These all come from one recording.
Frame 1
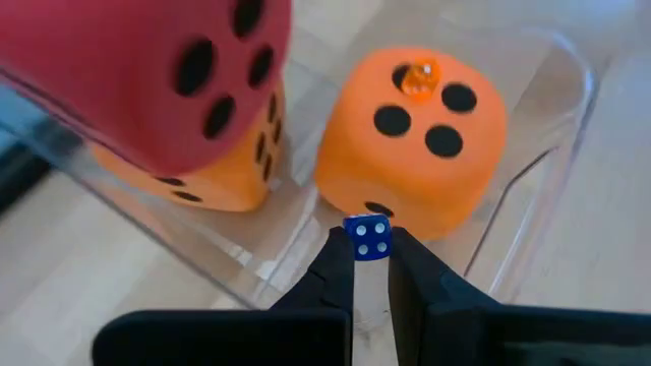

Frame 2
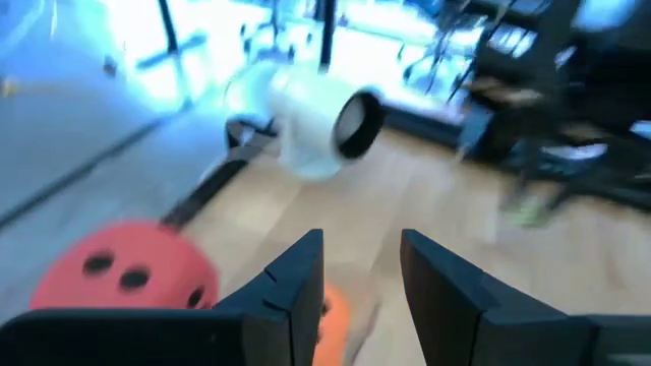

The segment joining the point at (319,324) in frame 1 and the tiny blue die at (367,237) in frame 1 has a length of 7 centimeters.
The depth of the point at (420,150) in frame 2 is 70 centimeters.
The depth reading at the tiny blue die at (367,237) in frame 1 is 10 centimeters.
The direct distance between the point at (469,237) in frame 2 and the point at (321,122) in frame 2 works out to 29 centimeters.
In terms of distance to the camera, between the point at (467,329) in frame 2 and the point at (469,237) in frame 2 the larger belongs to the point at (469,237) in frame 2.
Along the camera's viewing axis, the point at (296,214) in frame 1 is 25 centimeters out.
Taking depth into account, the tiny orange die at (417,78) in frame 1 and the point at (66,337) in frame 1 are 27 centimeters apart.
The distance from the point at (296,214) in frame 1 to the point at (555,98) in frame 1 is 28 centimeters.
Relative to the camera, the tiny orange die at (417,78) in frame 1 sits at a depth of 19 centimeters.
